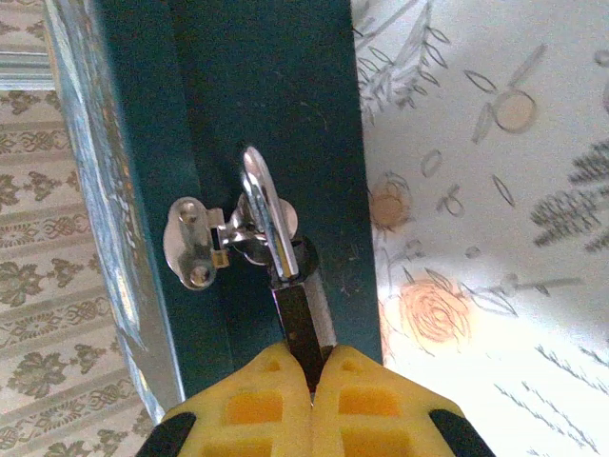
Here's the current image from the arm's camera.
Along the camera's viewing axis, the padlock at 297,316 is 8.6 centimeters out.
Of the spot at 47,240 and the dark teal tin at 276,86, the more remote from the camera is the spot at 47,240.
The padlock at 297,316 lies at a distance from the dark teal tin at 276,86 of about 6.3 centimeters.
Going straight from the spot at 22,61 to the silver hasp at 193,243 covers 68.7 centimeters.
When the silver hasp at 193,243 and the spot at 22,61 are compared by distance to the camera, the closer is the silver hasp at 193,243.
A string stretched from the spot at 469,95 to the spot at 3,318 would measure 68.2 centimeters.
